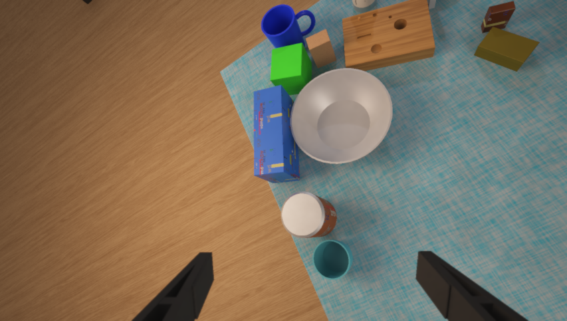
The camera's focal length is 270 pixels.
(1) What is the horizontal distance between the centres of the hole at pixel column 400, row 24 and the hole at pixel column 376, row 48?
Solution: 6.4 centimetres
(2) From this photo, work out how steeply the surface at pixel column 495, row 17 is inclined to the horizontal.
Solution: 90°
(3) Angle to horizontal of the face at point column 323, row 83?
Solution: 60°
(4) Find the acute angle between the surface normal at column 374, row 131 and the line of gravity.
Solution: 46°
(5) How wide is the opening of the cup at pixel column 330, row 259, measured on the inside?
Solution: 5.9 centimetres
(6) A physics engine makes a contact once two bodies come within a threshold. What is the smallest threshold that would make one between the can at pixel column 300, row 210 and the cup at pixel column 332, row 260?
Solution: 1.1 centimetres
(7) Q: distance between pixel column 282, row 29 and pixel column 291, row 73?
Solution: 15.8 centimetres
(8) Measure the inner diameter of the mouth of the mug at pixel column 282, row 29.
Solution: 6.8 centimetres
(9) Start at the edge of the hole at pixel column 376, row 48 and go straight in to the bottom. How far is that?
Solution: 0.7 centimetres
